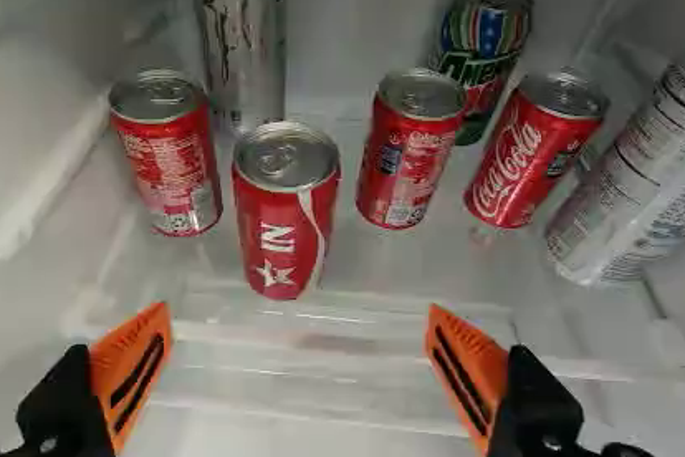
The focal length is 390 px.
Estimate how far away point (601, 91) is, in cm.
25.0
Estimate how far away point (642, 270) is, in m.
0.255
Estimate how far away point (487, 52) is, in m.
0.299
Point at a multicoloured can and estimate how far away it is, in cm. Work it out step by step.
Location: (480, 58)
Endpoints: (436, 42), (508, 76)
Span in pixels = sqrt((508 - 436)^2 + (76 - 42)^2) = 80 px
True span ≈ 6.4 cm
Distance from the camera = focal length * true span / span in pixels = 390 * 6.4 / 80 = 31.2 cm
